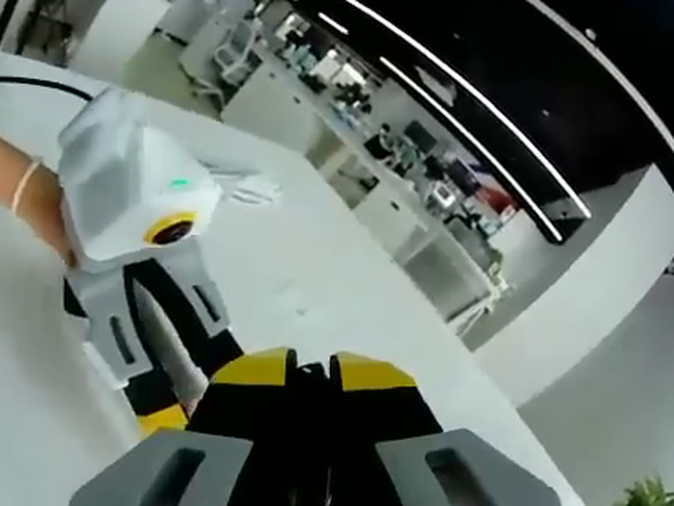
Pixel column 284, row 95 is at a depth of 248.3 cm.
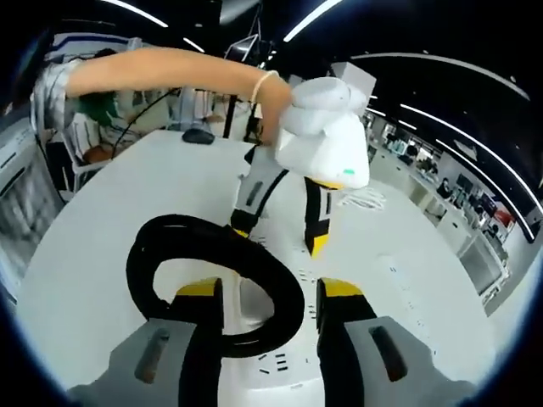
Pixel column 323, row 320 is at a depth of 6.7 cm.
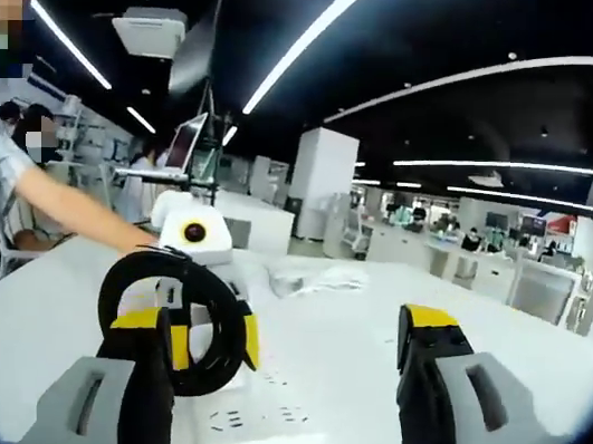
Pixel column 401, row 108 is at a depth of 319.2 cm.
